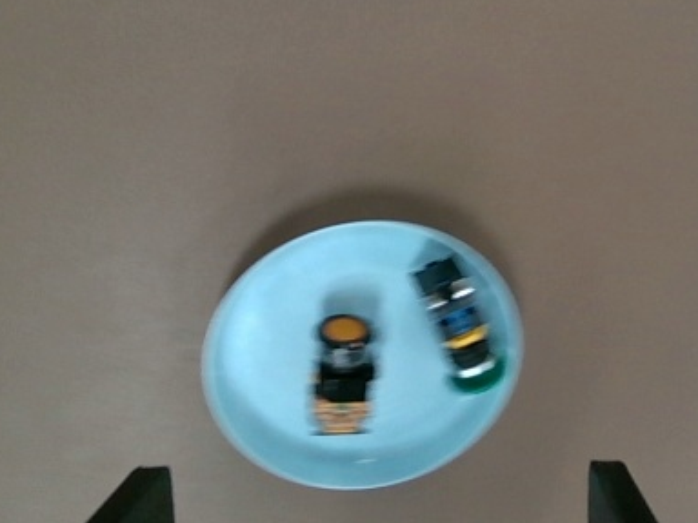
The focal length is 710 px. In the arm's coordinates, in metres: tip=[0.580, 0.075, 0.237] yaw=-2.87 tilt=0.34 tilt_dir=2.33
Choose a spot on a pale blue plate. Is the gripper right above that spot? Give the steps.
Pale blue plate: pixel (344, 267)
Where the gripper would land: (336, 160)
Error right in the image ≈ 0.000 m
Error up in the image ≈ -0.064 m
Image right, in the arm's axes = (cos(yaw), sin(yaw)) = (cos(-2.87), sin(-2.87)) = (-0.963, -0.268)
Image up, in the arm's axes = (-sin(yaw), cos(yaw)) = (0.268, -0.963)
Move = error right * image right + error up * image up = 0.000 * (-0.963, -0.268) + (-0.064) * (0.268, -0.963) = (-0.017, 0.062) m
Goal = tip + move = (0.580, 0.075) + (-0.017, 0.062) = (0.563, 0.137) m
Distance to move = sqrt((-0.017)^2 + 0.062^2) = 0.064 m
Lined up (within 0.02 m)? 0.064 >= 0.02, so no
